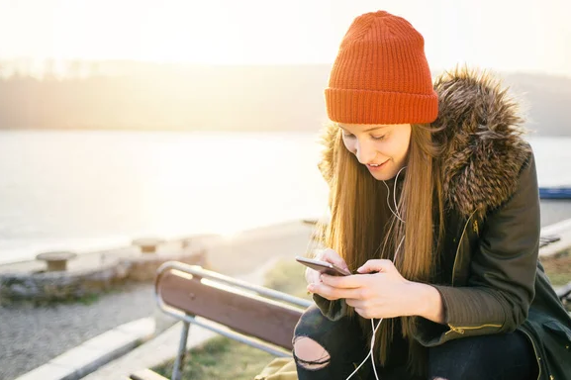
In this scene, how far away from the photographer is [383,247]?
2099 mm

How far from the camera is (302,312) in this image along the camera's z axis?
7.51ft

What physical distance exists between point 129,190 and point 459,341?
118 feet

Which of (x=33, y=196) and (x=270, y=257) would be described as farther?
(x=33, y=196)

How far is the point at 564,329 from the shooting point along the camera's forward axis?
1688mm

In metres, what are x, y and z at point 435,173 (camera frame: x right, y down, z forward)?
(0.55, -0.06, 1.88)

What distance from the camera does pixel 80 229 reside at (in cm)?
1920

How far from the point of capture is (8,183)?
35.8 m

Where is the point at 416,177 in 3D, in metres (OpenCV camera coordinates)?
(0.47, -0.04, 1.84)

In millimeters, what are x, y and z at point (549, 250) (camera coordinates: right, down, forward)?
(3665, 844, 7111)

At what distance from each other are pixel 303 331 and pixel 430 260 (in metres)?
0.54

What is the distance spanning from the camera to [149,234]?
18203 mm

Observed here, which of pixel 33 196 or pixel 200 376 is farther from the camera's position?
pixel 33 196

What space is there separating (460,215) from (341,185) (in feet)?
1.65

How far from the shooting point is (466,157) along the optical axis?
176 centimetres

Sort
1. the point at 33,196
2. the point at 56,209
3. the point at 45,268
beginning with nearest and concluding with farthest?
the point at 45,268 → the point at 56,209 → the point at 33,196

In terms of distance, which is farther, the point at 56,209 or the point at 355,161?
the point at 56,209

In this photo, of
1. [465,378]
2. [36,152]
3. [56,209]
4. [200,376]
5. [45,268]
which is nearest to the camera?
[465,378]

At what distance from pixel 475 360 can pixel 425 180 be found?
63 centimetres

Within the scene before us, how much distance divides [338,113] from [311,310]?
76 centimetres

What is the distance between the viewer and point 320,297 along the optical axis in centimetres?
196

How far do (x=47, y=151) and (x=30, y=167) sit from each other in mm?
24399

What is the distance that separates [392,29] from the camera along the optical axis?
1853 mm
